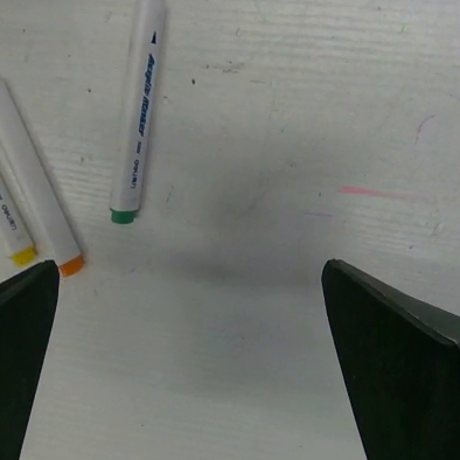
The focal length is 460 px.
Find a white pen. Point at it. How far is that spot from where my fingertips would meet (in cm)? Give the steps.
Where the fingertips would meet: at (189, 253), depth ≈ 14.9 cm
White pen: at (144, 58), depth ≈ 18.9 cm
Ahead = object depth − fingertip depth = 18.9 − 14.9 = 4.0 cm
Right of the fingertips ≈ -1.9 cm
Down from the fingertips ≈ -7.5 cm
Total distance = √(ahead² + right² + down²) = √(4.0² + (-1.9)² + (-7.5)²) = 8.7 cm
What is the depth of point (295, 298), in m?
0.202
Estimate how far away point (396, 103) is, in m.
0.181
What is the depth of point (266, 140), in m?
0.192
